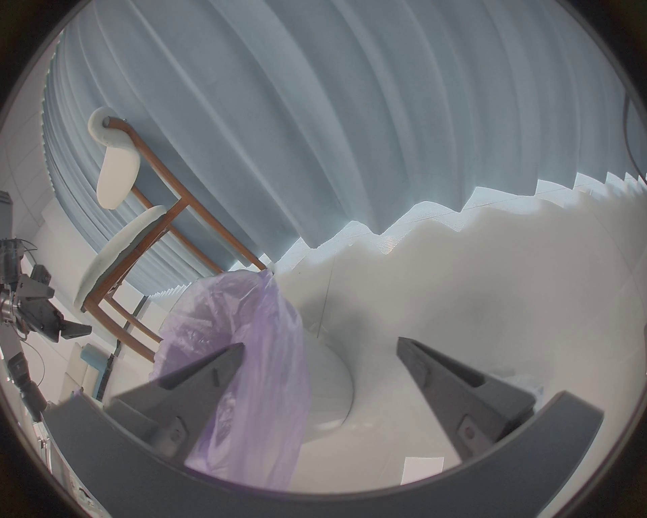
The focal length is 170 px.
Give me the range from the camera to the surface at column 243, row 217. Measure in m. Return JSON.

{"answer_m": 0.517}

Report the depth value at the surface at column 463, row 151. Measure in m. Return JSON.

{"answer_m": 0.283}

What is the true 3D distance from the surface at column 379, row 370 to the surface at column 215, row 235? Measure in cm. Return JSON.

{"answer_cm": 72.8}

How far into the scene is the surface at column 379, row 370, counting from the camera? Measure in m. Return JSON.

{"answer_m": 0.270}

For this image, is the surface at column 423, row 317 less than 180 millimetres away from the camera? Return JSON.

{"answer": false}

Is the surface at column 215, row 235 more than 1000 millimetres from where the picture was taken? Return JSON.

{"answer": false}

